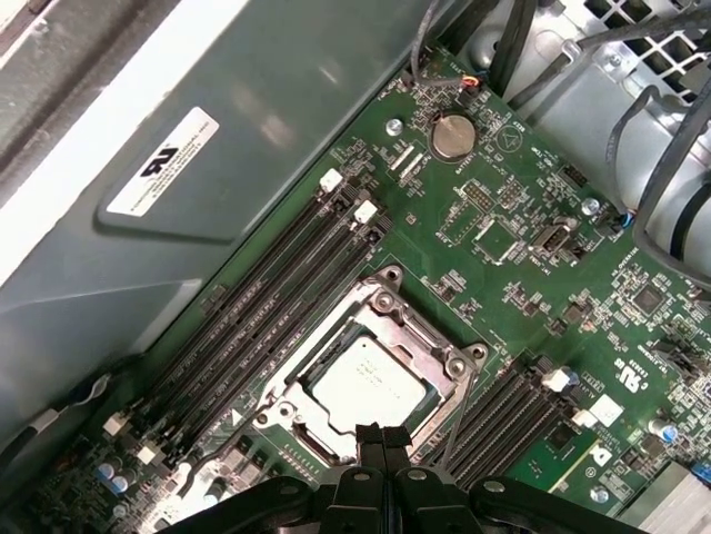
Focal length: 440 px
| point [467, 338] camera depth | 212 mm. |
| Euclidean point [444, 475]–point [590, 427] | 138 mm. |
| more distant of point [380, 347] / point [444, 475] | Point [380, 347]. |
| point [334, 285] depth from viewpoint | 208 mm. |
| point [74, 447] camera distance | 215 mm. |
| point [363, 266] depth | 210 mm. |
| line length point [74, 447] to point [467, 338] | 200 mm. |
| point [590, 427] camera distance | 213 mm. |
